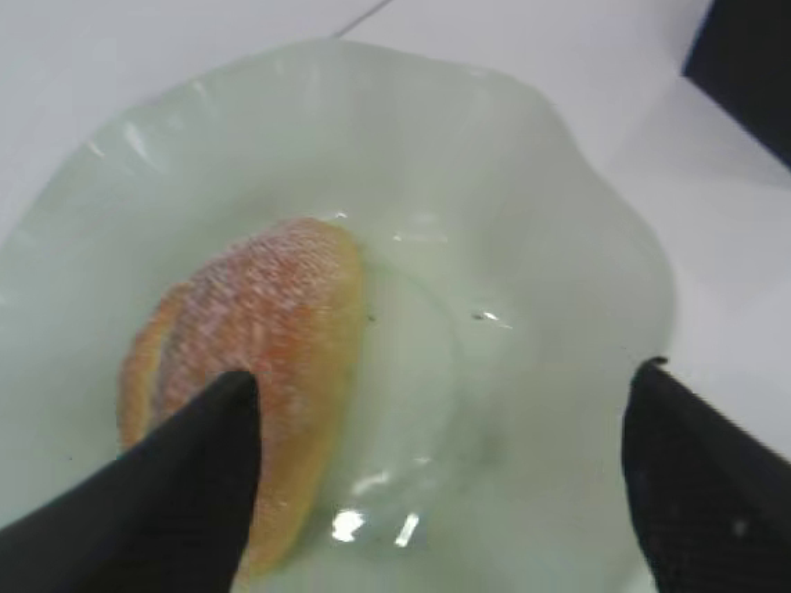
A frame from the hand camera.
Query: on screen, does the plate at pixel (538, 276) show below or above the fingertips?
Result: above
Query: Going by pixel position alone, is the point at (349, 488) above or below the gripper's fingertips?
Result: below
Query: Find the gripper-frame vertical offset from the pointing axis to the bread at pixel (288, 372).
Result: 3.1 cm down
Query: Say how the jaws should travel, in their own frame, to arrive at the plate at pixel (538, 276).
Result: 3.7 cm right, then 2.9 cm down, then 12.5 cm forward
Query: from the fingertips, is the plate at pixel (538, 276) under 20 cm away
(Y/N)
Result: Y
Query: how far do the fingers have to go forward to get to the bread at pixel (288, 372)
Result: 6.3 cm
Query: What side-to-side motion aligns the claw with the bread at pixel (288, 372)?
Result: 4.1 cm left
